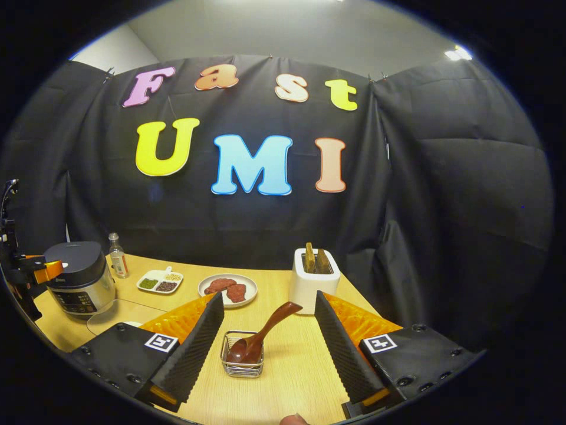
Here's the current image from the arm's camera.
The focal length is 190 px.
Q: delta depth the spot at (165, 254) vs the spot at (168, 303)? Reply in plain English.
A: Measured from the camera, the spot at (165, 254) sits behind the spot at (168, 303) by 33.1cm.
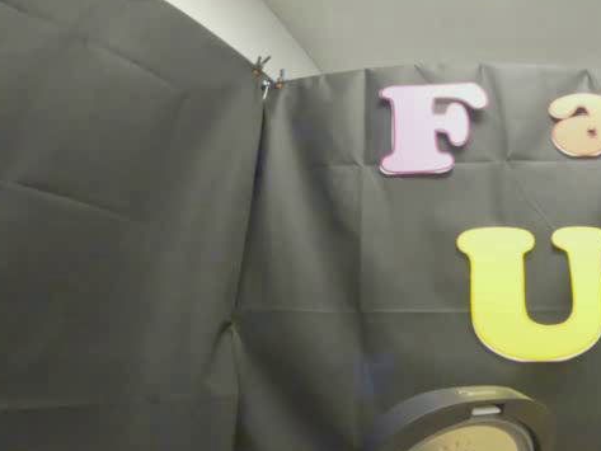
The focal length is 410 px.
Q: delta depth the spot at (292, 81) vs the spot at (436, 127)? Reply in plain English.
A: Measured from the camera, the spot at (292, 81) sits behind the spot at (436, 127) by 28.3cm.
